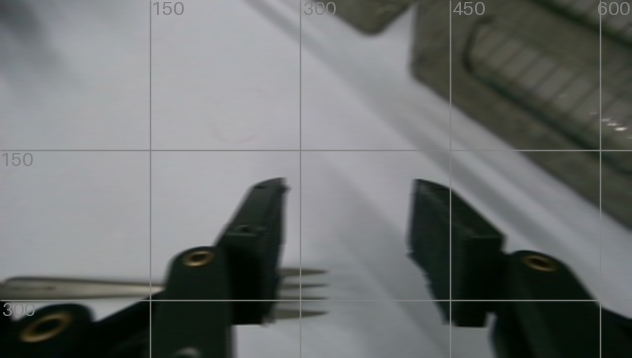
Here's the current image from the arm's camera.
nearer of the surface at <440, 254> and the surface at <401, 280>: The surface at <440, 254>.
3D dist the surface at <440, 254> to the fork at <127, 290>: 16.3 cm.
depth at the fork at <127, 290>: 17.1 cm.
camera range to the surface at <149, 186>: 19.2 cm.
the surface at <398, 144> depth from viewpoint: 17.3 cm.
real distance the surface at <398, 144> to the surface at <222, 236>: 12.4 cm.
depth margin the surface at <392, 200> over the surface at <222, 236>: 9.1 cm.
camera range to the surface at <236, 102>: 20.3 cm.
